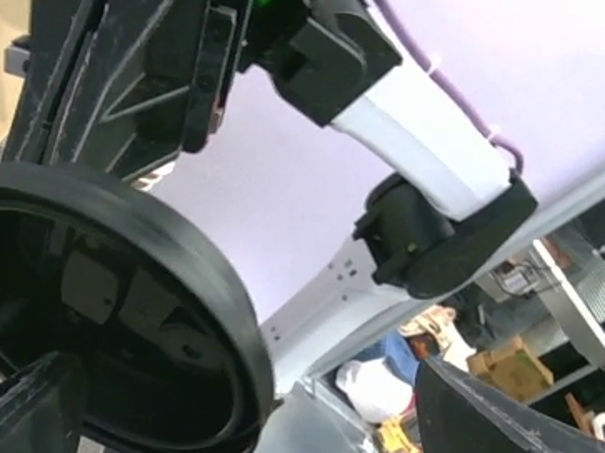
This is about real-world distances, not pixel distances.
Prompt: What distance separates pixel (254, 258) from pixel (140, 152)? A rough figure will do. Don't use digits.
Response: Seven hundred sixty-five millimetres

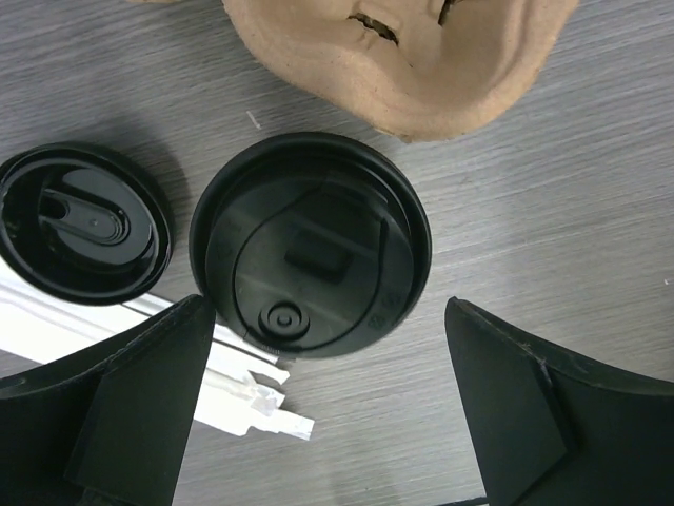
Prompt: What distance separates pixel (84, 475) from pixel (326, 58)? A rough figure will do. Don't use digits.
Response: One hundred twenty-five millimetres

